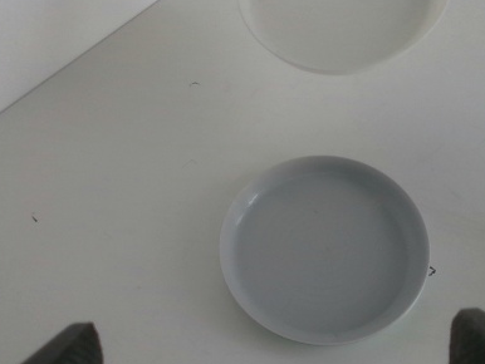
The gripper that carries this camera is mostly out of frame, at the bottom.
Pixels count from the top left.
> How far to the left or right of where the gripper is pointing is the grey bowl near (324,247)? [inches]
2 inches to the right.
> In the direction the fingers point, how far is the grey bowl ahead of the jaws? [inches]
15 inches.
